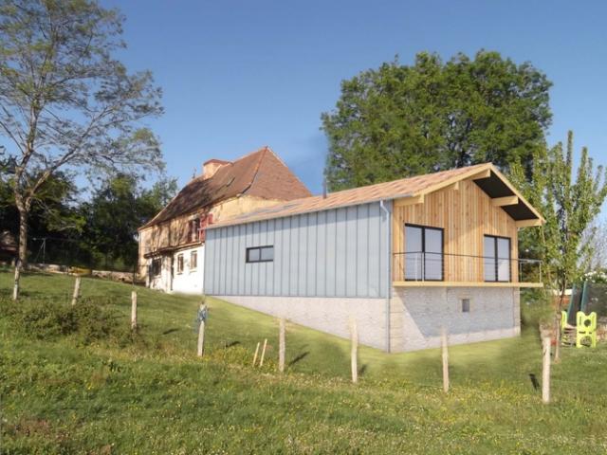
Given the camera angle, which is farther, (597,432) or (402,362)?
(402,362)

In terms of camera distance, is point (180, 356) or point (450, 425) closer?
point (450, 425)

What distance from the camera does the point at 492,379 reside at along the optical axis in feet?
54.1

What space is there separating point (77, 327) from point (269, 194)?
76.3ft

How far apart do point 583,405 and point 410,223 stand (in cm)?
1048

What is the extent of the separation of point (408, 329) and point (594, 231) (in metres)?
10.9

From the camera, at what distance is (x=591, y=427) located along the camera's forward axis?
37.1 feet

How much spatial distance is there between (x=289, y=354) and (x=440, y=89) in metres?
32.0

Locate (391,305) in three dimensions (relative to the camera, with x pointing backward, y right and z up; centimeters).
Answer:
(-2084, 343, -306)

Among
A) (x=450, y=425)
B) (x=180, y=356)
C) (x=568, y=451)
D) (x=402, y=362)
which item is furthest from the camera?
(x=402, y=362)

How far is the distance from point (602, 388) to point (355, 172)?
32675 millimetres

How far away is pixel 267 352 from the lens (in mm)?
18000

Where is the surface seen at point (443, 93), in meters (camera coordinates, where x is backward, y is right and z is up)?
(-43.16, 11.33, 10.87)

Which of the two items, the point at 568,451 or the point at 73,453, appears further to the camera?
the point at 568,451

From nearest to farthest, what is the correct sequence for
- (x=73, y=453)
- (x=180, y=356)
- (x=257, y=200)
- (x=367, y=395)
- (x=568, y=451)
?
1. (x=73, y=453)
2. (x=568, y=451)
3. (x=367, y=395)
4. (x=180, y=356)
5. (x=257, y=200)

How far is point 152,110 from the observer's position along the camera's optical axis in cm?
3738

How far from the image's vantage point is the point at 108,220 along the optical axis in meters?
56.6

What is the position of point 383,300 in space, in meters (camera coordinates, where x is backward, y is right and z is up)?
(-20.97, 3.15, -2.86)

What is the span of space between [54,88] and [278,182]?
639 inches

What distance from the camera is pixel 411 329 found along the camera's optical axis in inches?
843

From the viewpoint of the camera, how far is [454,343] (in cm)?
2347

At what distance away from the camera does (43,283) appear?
86.1 feet

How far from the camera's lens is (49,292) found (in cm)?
2352
